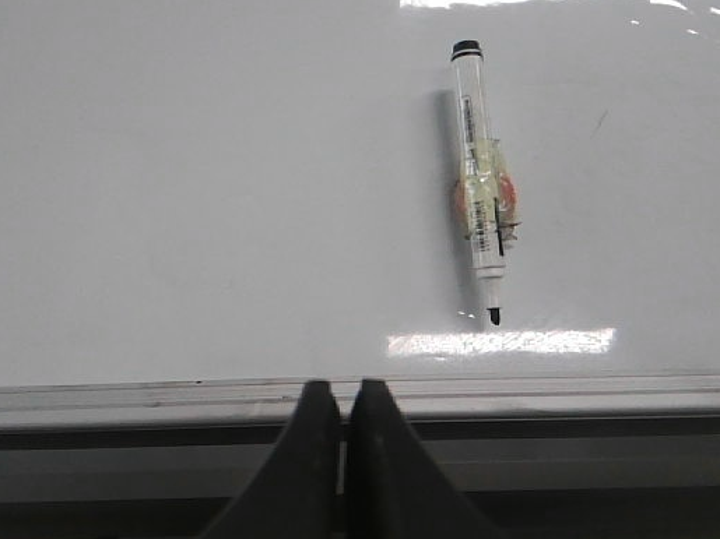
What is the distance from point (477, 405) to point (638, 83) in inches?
7.30

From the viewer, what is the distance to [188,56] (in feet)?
1.156

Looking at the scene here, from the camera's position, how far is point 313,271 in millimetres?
335

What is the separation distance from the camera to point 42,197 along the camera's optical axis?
13.23 inches

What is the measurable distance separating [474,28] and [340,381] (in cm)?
19.6

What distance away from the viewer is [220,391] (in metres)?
0.322

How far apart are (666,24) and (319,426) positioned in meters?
0.349

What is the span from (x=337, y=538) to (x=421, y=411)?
22.0 centimetres

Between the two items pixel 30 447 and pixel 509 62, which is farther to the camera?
pixel 509 62

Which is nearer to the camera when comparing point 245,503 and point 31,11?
point 245,503

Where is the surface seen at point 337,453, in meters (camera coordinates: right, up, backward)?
(-0.003, -0.025, -0.094)

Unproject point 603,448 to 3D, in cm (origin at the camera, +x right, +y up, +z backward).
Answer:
(11.6, -8.6, -34.0)

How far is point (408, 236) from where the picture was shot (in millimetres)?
340

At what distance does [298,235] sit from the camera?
1.107 ft

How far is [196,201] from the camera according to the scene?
0.338m

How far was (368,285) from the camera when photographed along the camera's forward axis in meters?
0.334

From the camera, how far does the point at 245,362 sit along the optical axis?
1.069ft

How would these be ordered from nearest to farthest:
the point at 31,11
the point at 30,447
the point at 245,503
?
1. the point at 245,503
2. the point at 30,447
3. the point at 31,11

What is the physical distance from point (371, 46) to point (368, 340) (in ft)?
0.501

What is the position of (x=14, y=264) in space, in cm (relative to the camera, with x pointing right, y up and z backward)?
(-16.5, 0.2, -32.9)

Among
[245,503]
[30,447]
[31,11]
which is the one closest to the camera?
[245,503]

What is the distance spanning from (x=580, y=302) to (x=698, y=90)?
12.9 centimetres
